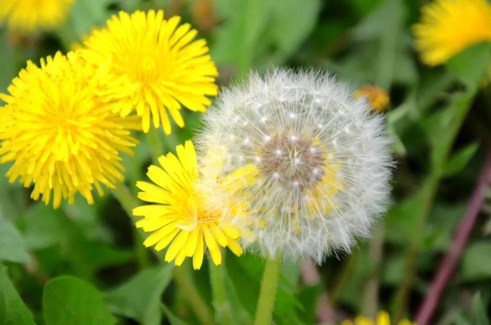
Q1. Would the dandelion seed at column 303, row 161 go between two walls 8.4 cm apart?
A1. yes

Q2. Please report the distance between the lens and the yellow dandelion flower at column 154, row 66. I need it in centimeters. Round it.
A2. 20 cm

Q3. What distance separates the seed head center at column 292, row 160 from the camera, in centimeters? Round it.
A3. 19 cm

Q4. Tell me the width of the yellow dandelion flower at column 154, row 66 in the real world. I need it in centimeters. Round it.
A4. 3 cm

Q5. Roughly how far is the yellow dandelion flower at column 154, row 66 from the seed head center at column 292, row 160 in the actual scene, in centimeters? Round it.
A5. 4 cm

